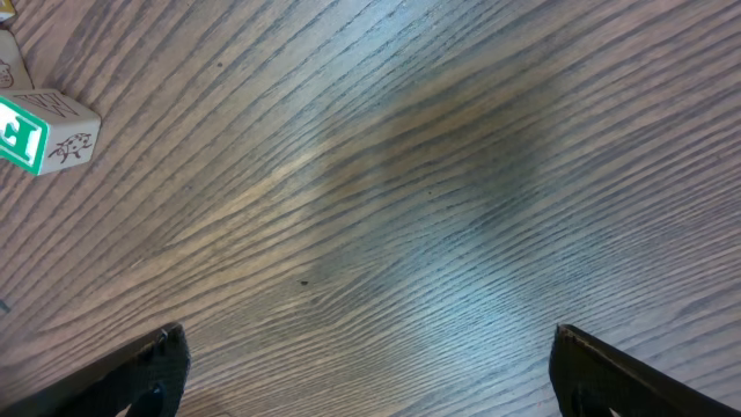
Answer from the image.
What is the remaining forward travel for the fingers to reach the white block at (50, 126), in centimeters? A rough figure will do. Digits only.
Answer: 10
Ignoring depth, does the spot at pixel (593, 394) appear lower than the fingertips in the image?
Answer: yes
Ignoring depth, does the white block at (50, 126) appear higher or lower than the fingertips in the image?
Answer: higher
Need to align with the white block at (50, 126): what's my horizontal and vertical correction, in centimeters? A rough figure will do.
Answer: left by 15 and up by 3
